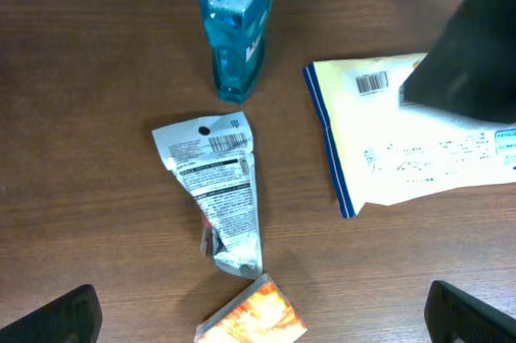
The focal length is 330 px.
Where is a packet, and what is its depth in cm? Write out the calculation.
Pixel: (204, 144)
Opposite edges: (198, 119), (237, 275)
Size in the image = √((237 - 198)² + (275 - 119)²) = 161 px
True size ≈ 13.2 cm
Distance from the camera = focal length × true size / size in the image = 330 × 13.2 / 161 = 27.1 cm
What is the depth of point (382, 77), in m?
0.274
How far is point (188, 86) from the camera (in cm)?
28.9
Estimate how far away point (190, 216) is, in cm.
28.2
